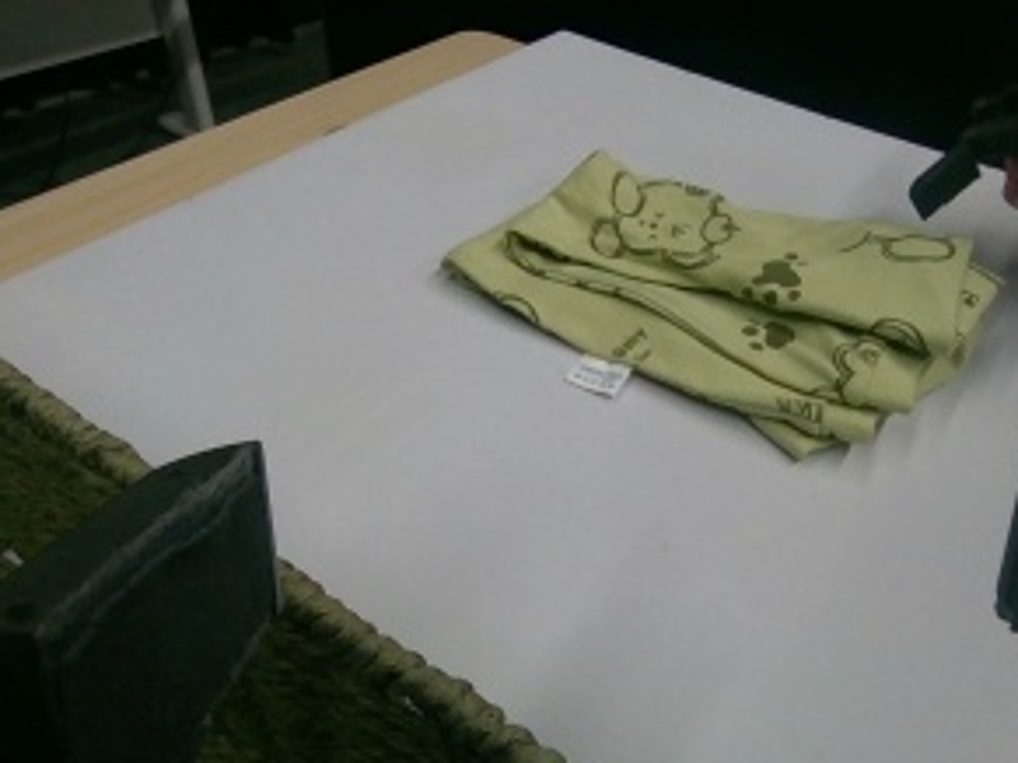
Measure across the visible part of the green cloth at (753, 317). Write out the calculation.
Physical span ≈ 25.5 cm
Opposite edges: (460, 246), (956, 367)
Span in the image = √((956 - 460)² + (367 - 246)²) = 511 px
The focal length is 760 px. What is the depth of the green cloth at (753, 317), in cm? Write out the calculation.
Distance = focal length × physical span / span in the image = 760 × 25.5 / 511 = 37.9 cm
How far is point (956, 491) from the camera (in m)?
0.329
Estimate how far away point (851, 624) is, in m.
0.276
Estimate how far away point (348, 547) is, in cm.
27.8
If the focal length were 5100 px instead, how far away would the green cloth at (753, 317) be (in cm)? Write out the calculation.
Distance = focal length × physical span / span in the image = 5100 × 25.5 / 511 = 254.5 cm
